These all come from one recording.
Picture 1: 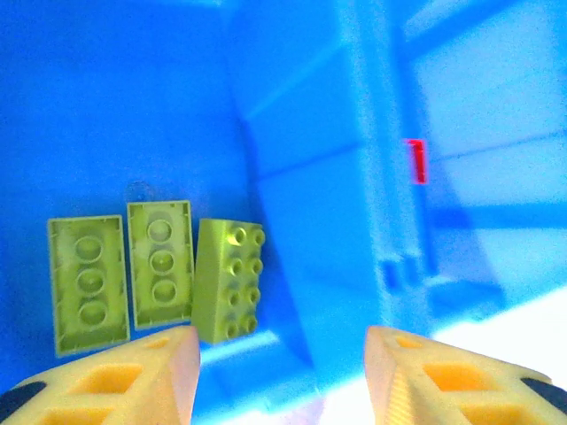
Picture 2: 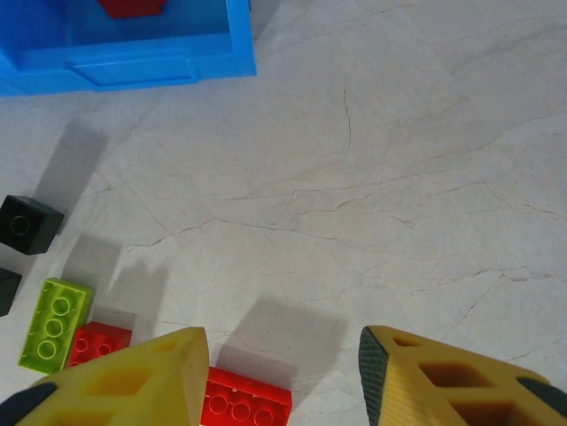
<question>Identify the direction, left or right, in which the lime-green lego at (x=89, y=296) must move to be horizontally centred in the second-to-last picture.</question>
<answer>right</answer>
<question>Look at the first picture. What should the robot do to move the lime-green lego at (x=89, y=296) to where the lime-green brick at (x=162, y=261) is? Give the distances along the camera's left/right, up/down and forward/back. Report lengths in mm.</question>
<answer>right by 31, up by 16 and forward by 14</answer>
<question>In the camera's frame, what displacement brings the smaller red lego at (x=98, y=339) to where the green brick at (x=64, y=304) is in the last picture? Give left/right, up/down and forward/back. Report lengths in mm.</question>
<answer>left by 31, up by 21 and forward by 12</answer>
